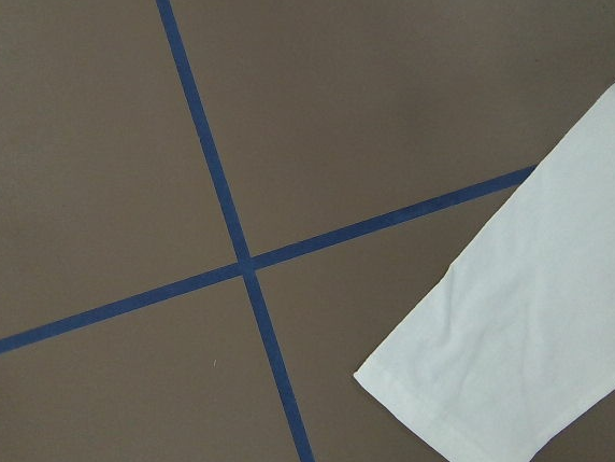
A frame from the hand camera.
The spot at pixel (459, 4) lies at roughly 37.8 cm from the camera.
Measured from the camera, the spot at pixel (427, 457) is 35.3 cm away.
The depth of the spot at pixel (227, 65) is 37.1 cm.
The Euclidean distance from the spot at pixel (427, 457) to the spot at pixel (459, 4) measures 33.1 cm.
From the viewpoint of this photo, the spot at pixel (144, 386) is 35.3 cm away.
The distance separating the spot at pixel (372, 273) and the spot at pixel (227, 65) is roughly 18.7 cm.
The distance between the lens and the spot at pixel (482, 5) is 37.8 cm.
